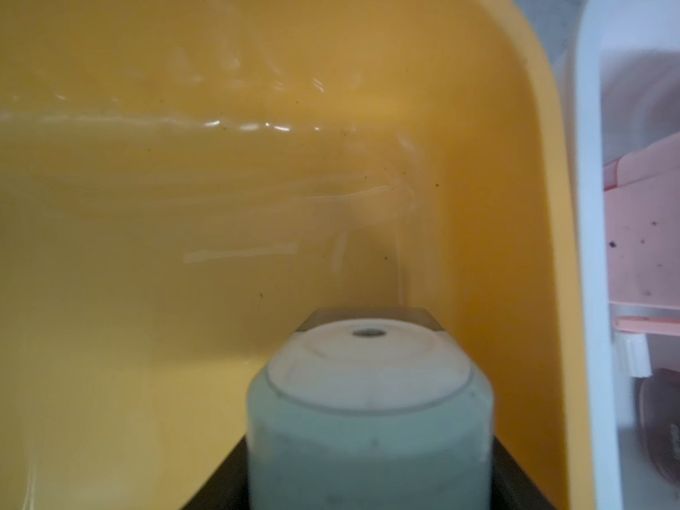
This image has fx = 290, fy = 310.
[request] Depth-wise, how much farther is the surface at (278,194) than the surface at (532,191)?
(a) 56 millimeters
(b) 38 millimeters
[reply] a
[request] I need to know which is nearer the camera, the surface at (57,418) or the surface at (595,23).
(a) the surface at (57,418)
(b) the surface at (595,23)
[reply] b
[request] Tell me if the surface at (80,363) is farther away than the surface at (374,73).
(a) No
(b) Yes
[reply] b
[request] Depth to the surface at (526,95), please.
(a) 81 millimeters
(b) 175 millimeters
[reply] a
[request] If you measured straight from the surface at (532,191) to the surface at (595,23) with a ruler, what would you get?
(a) 54 millimeters
(b) 109 millimeters
[reply] a
